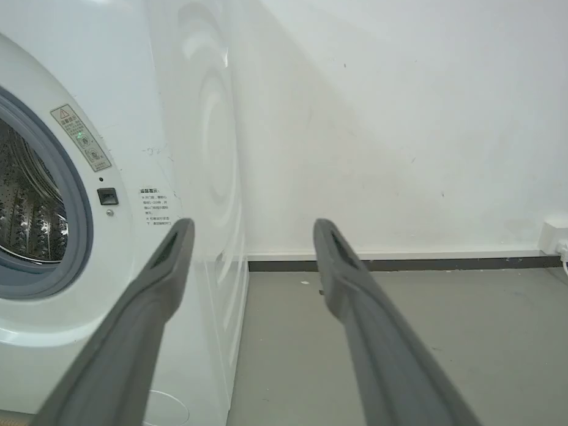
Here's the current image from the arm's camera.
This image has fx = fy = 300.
- Tell me the distance from the viewpoint to pixel <196, 273>.
- about 38.4 cm
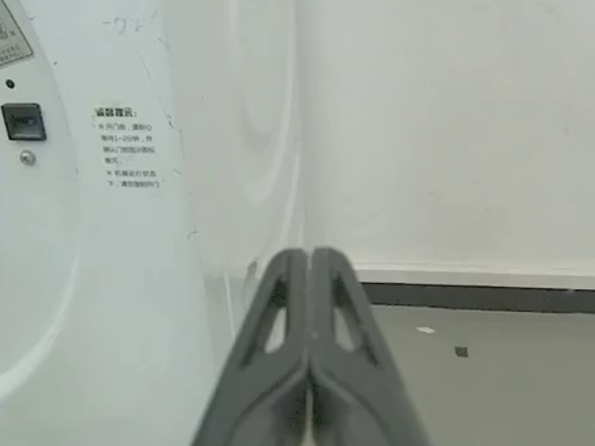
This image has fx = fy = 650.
- Tell me the distance from the viewpoint to pixel <217, 258>.
- about 42.3 cm
